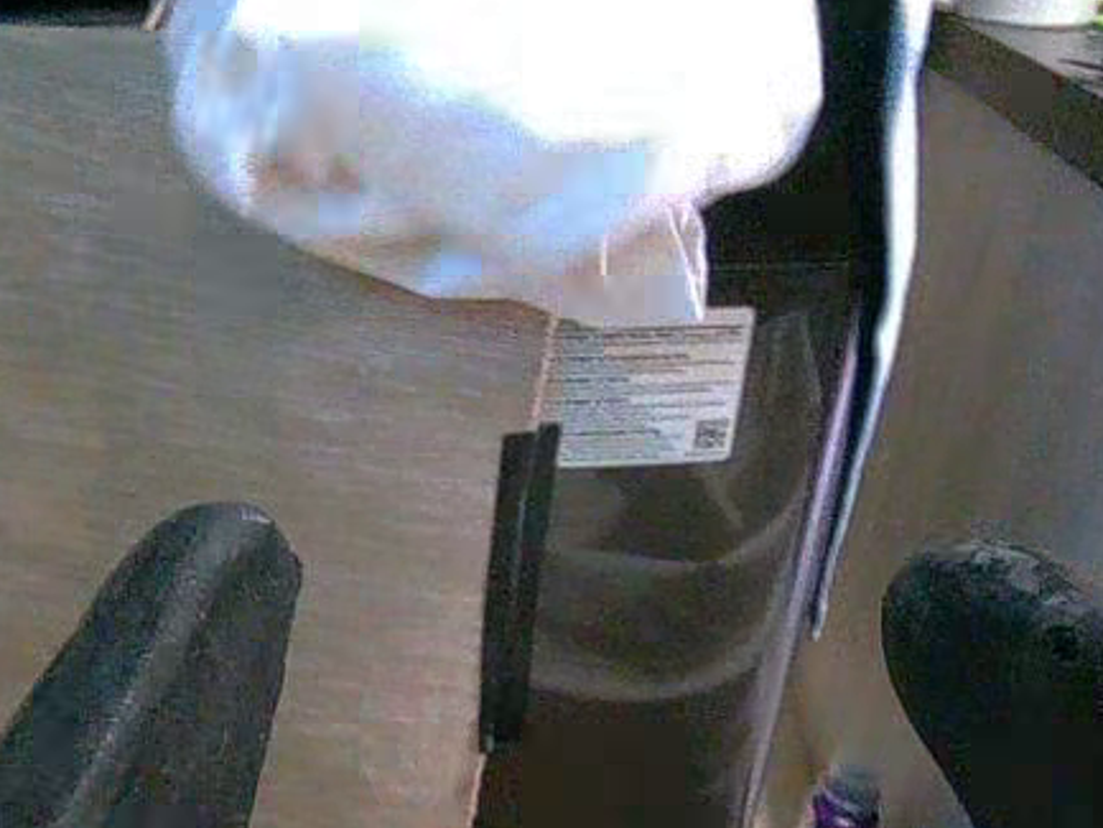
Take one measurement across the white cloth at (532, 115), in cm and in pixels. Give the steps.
Real size ≈ 15.5 cm
Endpoints: (174, 115), (816, 115)
Size in the image = 816 - 174 = 642 px
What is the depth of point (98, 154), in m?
0.262
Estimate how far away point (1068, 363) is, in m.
0.636
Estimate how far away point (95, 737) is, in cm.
6.5
